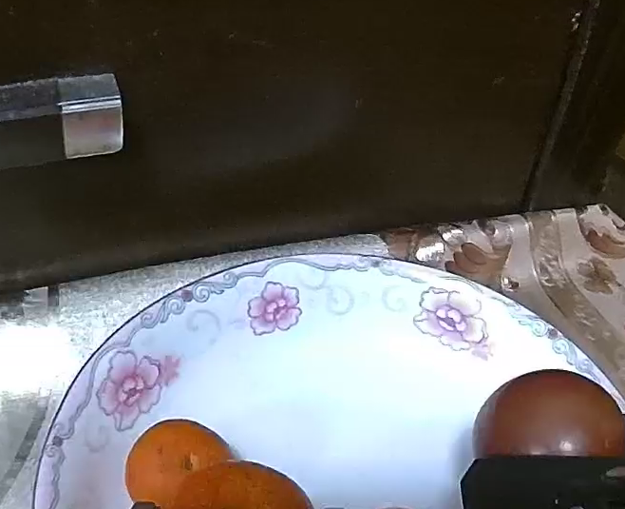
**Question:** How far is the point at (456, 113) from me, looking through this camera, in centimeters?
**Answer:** 27.3 centimeters

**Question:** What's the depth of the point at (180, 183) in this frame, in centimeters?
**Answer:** 24.6 centimeters

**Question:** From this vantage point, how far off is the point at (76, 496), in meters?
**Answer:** 0.174 meters

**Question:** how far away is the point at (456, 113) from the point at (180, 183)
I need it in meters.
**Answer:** 0.111 meters

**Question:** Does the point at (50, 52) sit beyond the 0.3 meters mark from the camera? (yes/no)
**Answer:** no

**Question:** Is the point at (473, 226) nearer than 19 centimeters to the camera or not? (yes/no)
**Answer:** no

